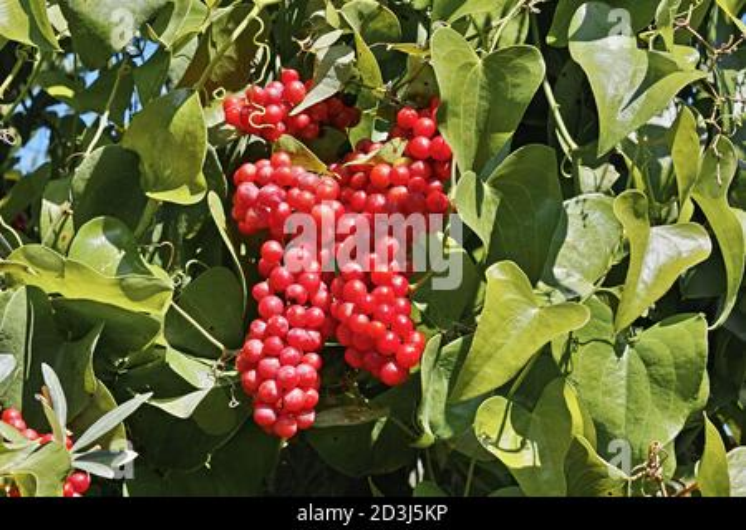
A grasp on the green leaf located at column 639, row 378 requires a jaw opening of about 5 cm.
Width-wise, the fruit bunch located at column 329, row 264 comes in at 7 cm.
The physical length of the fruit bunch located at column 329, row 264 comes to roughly 12 cm.
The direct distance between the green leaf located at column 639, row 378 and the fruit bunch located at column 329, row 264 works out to 12 cm.
